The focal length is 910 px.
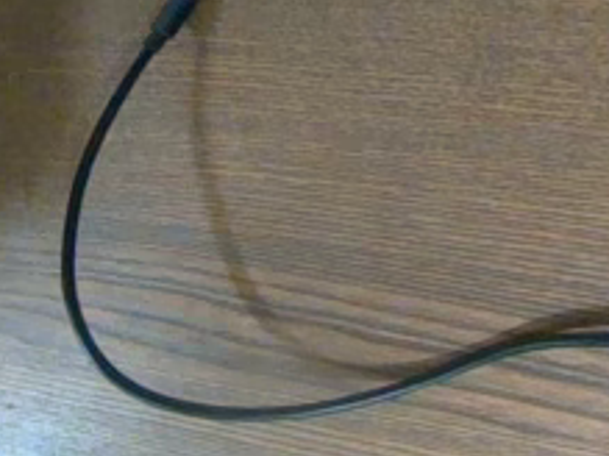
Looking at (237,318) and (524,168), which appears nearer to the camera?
(524,168)

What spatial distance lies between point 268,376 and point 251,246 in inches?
1.85

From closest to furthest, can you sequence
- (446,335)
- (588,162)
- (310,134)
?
1. (588,162)
2. (446,335)
3. (310,134)

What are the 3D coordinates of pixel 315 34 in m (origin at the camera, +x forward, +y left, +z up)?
(0.322, -0.005, 0.069)

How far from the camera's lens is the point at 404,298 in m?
0.31

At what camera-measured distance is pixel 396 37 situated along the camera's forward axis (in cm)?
30.8

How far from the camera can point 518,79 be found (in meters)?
0.29

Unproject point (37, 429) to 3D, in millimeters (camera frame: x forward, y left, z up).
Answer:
(376, 102, -78)

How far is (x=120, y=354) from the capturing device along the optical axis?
0.36 m

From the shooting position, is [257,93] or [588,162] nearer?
[588,162]

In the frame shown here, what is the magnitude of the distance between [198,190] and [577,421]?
0.519 feet

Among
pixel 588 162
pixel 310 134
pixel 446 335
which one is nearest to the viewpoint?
pixel 588 162

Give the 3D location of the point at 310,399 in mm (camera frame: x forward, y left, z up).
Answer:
(325, -3, -60)

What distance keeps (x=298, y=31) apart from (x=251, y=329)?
4.27 inches

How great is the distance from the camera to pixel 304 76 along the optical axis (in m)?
0.32

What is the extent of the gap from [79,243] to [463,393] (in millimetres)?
161

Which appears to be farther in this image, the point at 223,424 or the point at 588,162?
the point at 223,424

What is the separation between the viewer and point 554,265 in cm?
28.6

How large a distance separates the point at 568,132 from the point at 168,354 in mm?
169

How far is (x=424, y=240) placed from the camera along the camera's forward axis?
0.30 m

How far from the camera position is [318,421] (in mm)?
324

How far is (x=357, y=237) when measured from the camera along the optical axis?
0.32 m
